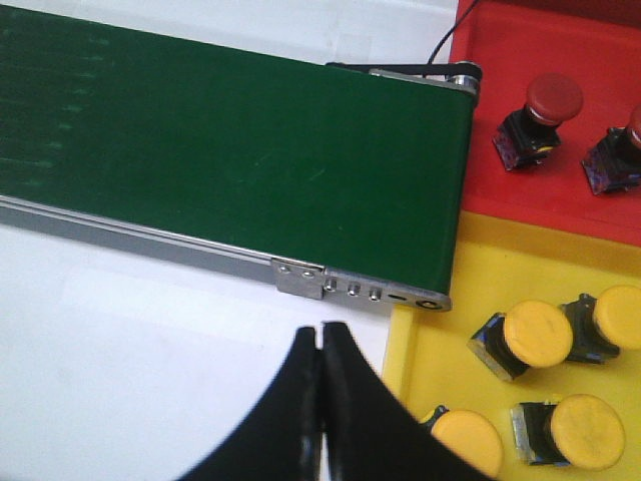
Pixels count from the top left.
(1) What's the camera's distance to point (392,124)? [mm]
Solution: 339 millimeters
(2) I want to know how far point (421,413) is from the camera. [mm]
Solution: 334 millimeters
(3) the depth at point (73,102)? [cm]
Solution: 34 centimeters
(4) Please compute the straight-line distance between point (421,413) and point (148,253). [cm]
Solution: 23 centimeters
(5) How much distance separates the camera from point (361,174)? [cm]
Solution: 32 centimeters
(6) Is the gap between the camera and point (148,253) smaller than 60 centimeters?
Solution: yes
